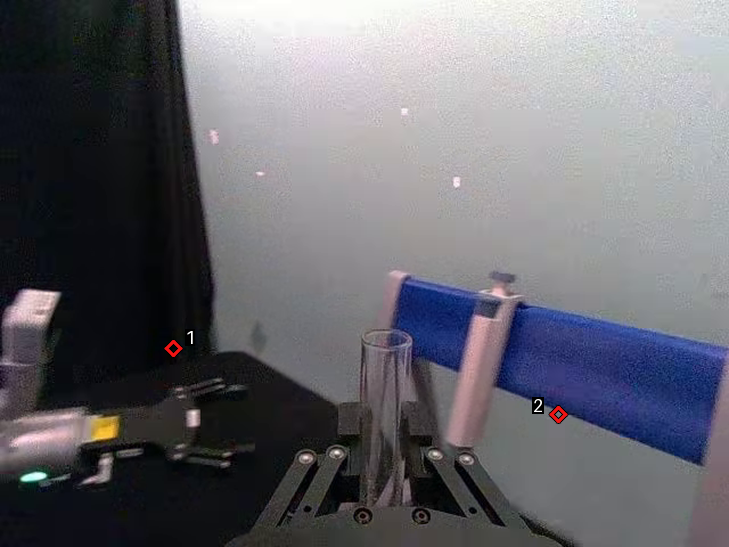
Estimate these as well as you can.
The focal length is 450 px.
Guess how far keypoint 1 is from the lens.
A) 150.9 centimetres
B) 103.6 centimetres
B) 103.6 centimetres
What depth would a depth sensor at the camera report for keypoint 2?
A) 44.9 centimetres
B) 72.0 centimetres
A) 44.9 centimetres
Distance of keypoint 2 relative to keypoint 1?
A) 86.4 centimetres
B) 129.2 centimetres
A) 86.4 centimetres
